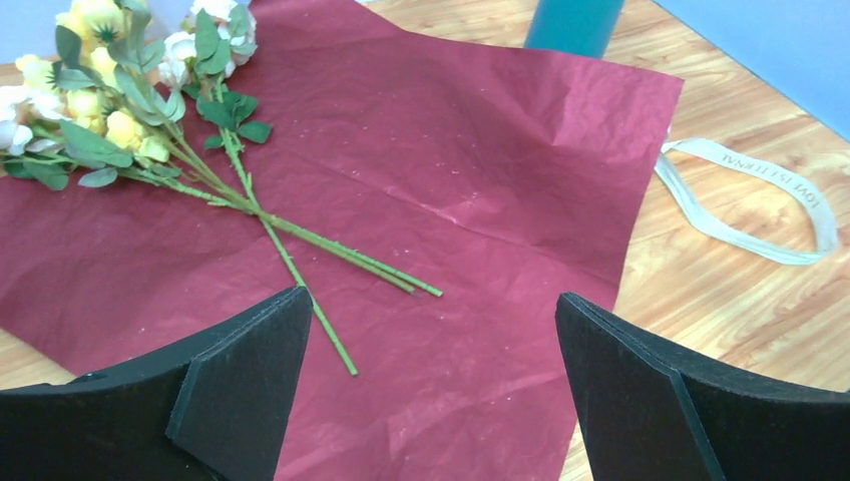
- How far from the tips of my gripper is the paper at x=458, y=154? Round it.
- approximately 34 cm
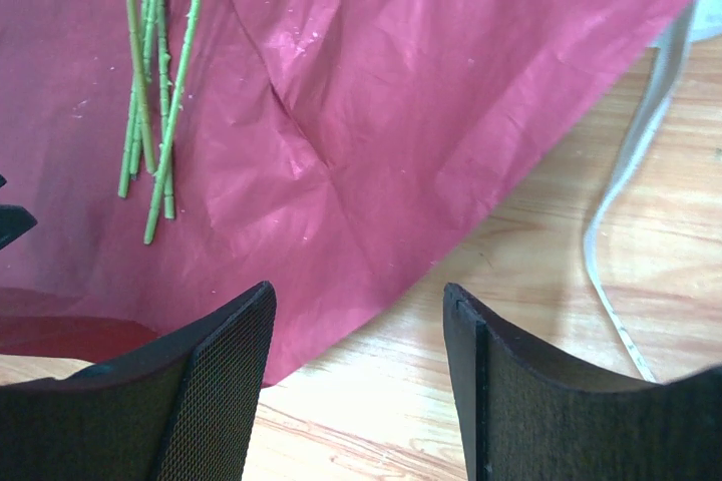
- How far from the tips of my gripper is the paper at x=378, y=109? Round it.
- approximately 9 cm
